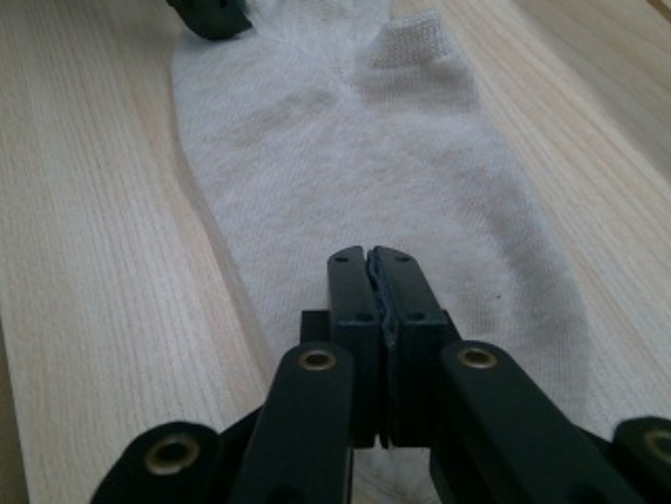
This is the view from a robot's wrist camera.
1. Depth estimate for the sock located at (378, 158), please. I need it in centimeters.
roughly 14.6 cm
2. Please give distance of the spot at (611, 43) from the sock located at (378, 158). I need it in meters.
roughly 0.095 m
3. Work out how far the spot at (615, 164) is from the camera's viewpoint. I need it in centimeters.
roughly 14.1 cm
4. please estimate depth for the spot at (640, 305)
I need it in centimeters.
roughly 12.3 cm
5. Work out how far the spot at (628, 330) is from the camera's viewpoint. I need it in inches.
roughly 4.7 in
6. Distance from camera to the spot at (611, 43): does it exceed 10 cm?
yes
